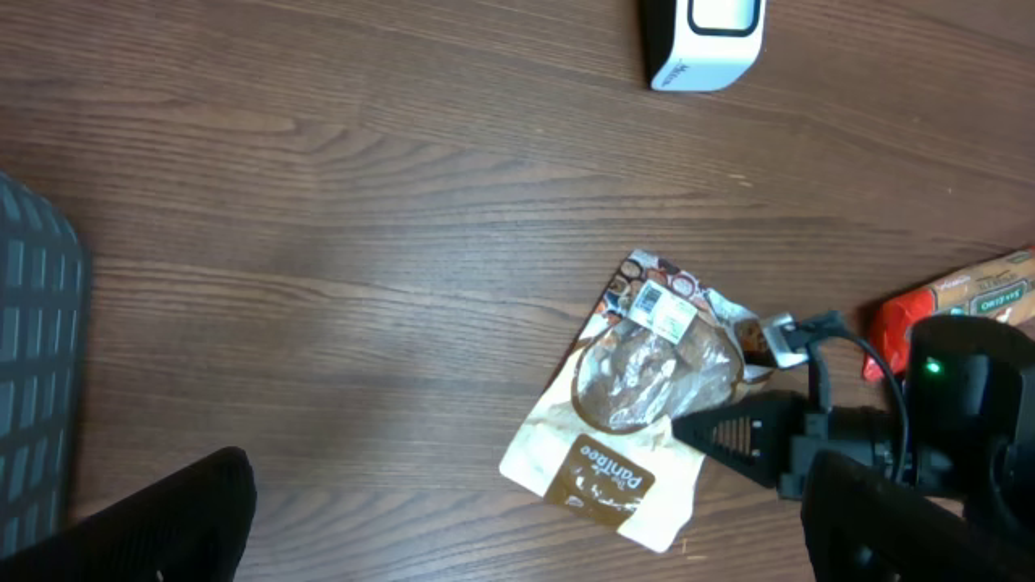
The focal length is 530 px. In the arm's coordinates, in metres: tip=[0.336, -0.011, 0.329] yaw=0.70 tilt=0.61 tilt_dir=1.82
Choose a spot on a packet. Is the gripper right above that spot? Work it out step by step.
Packet: at (652, 369)
Spot straight below the gripper: (395, 365)
Gap right in the image ≈ 0.230 m
Gap up in the image ≈ -0.004 m
Image right, in the arm's axes = (cos(yaw), sin(yaw)) = (cos(0.70), sin(0.70)) = (0.765, 0.644)
Image up, in the arm's axes = (-sin(yaw), cos(yaw)) = (-0.644, 0.765)
Move = gap right × image right + gap up × image up = 0.230 × (0.765, 0.644) + (-0.004) × (-0.644, 0.765) = (0.179, 0.145) m
Goal = tip + move = (0.336, -0.011) + (0.179, 0.145) = (0.515, 0.134) m
Distance to move = √(0.179² + 0.145²) = 0.230 m
Lined up (within 0.02 m)? 0.230 ≥ 0.02, so no
